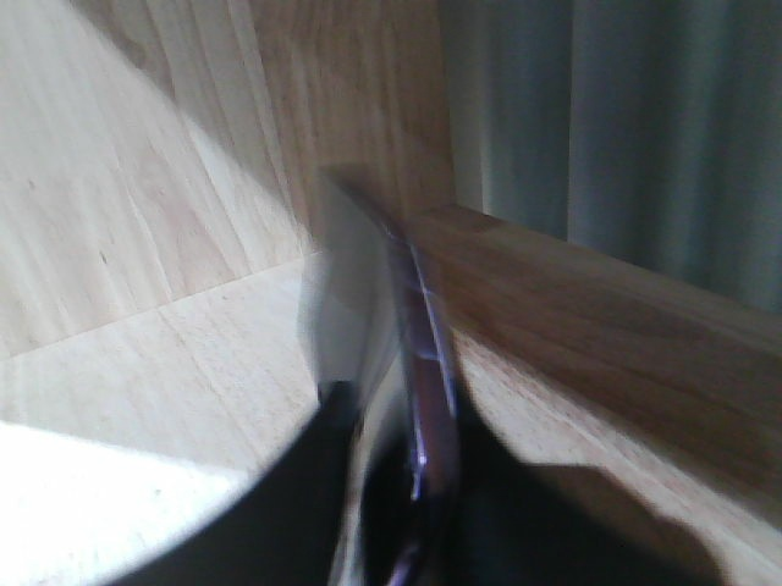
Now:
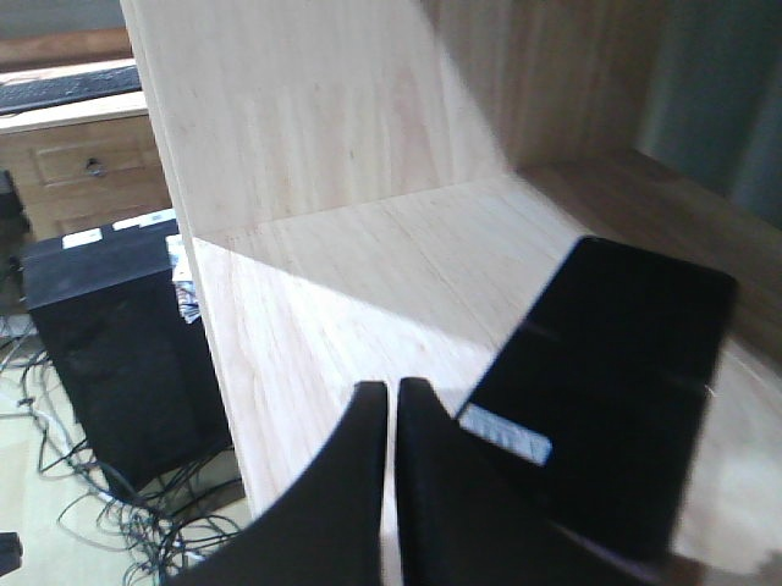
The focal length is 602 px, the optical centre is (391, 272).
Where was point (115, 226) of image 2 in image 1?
out of view
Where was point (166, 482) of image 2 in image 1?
out of view
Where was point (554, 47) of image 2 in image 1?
[328, 107]
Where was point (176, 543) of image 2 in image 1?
out of view
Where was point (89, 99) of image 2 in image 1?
out of view
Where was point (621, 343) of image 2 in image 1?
hidden
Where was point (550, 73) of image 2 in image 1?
[333, 136]
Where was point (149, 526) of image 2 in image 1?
out of view
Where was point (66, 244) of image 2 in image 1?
out of view
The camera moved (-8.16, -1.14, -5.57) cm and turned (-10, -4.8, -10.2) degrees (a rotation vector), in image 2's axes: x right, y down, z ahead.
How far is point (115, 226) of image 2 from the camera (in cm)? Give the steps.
In image 1: out of view, so can't triangulate
Estimated depth ~ 137.5 cm
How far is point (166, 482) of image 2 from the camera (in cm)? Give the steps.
In image 1: out of view, so can't triangulate
Estimated depth ~ 149.6 cm
